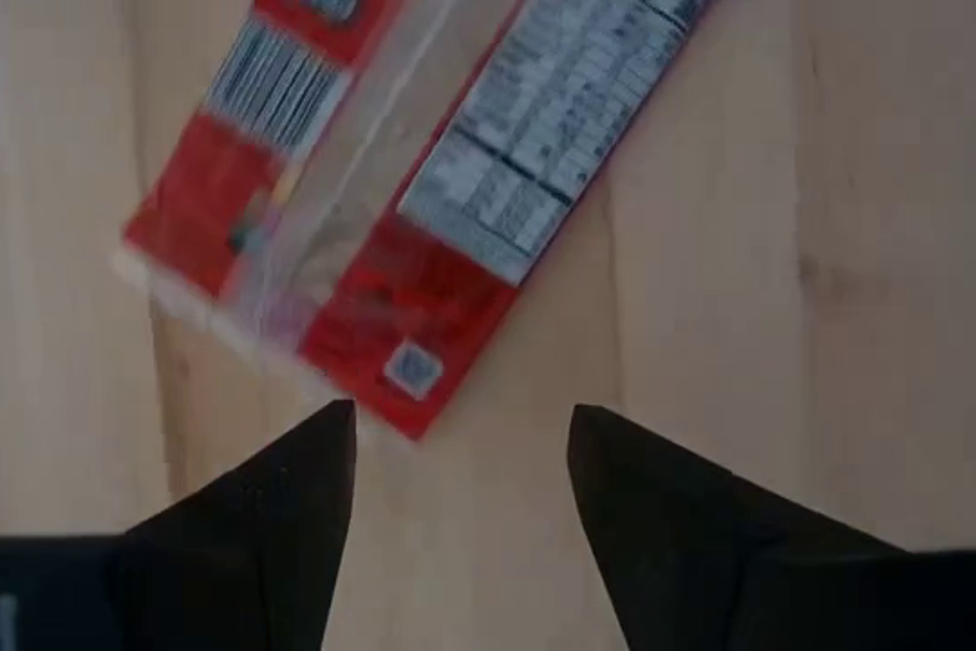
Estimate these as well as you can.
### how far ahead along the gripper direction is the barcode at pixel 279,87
0.080 metres.

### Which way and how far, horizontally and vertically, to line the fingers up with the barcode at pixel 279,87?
Left 0.049 metres, then up 0.064 metres.

